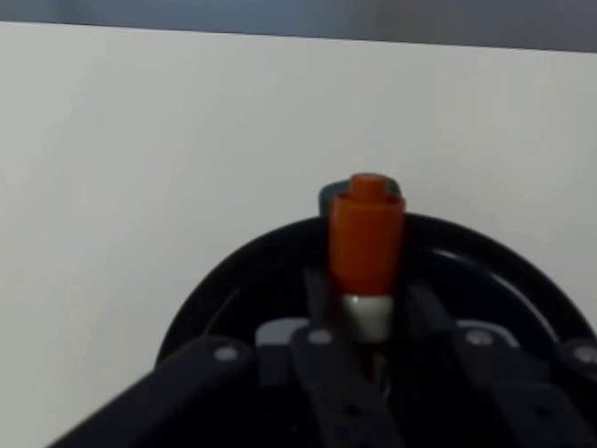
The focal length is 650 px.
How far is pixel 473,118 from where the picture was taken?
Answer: ~316mm
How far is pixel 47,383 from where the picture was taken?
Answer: ~251mm
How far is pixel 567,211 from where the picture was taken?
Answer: ~284mm
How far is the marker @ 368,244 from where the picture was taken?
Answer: ~157mm
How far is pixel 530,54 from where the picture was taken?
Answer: ~336mm
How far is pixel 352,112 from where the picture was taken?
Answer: ~323mm
